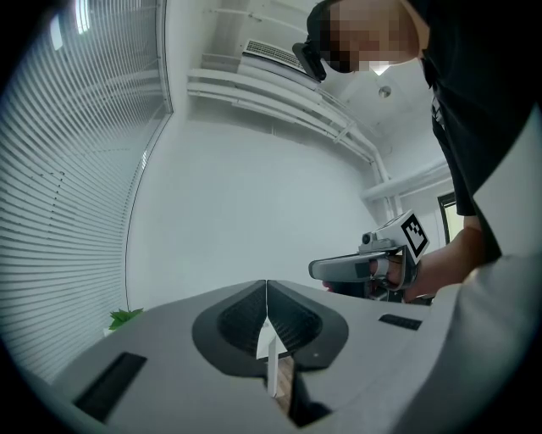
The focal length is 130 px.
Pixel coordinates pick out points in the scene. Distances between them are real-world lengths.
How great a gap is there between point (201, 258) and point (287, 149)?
1590 mm

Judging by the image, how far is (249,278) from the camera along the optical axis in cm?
103.3

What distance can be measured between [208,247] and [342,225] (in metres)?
1.626

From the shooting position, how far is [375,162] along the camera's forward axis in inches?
74.81

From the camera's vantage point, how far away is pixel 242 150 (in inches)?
51.85

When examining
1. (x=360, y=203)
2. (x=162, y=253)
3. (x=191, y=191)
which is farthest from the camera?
(x=360, y=203)

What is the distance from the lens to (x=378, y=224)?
202.3 cm

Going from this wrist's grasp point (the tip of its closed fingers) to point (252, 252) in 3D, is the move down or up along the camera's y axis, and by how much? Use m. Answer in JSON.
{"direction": "down", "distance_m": 0.260}

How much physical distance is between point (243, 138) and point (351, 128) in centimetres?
152.4

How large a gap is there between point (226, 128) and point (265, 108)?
523 millimetres

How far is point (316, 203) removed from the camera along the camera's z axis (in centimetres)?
152.0

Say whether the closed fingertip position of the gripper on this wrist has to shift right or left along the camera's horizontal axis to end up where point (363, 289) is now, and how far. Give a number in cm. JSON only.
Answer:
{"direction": "right", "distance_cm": 13.4}

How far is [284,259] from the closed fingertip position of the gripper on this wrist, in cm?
115.3

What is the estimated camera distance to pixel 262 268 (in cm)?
109.6

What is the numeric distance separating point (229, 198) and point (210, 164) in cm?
41.8

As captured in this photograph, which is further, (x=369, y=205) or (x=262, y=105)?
(x=369, y=205)

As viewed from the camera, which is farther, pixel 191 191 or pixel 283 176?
pixel 283 176

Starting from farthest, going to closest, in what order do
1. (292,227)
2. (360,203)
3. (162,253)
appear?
1. (360,203)
2. (292,227)
3. (162,253)

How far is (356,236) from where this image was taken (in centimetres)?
167.8

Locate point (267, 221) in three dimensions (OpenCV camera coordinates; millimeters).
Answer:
(-37, 46, 1222)

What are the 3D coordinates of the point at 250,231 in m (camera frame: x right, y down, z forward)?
(-0.187, 0.135, 1.139)

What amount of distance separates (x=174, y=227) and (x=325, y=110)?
82.05 inches

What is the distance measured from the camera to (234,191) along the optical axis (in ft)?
3.848

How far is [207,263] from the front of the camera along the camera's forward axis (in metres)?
0.944

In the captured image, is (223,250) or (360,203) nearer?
(223,250)

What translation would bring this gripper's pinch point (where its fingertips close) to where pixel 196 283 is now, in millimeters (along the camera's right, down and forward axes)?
(-601, 481, 763)

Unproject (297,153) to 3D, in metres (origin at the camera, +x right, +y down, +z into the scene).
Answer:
(0.365, -0.876, 1.621)
